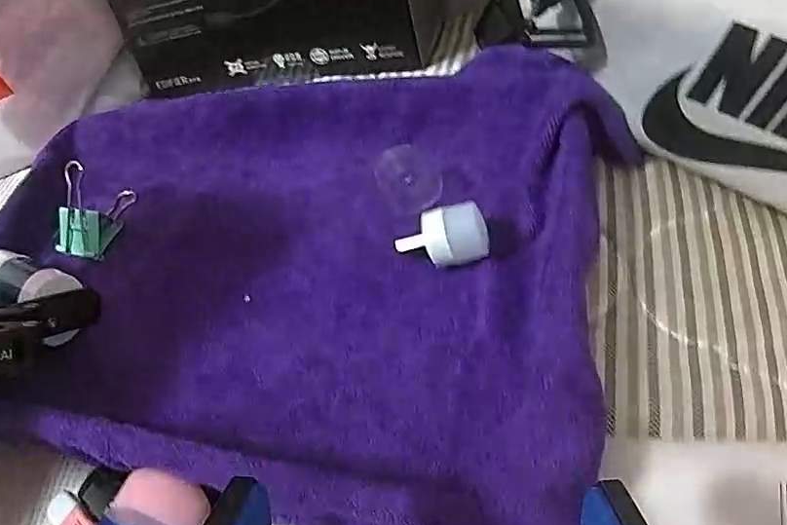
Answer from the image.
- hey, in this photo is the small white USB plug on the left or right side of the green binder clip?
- Right
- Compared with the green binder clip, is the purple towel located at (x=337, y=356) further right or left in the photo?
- Right
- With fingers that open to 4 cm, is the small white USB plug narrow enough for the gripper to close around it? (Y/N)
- Y
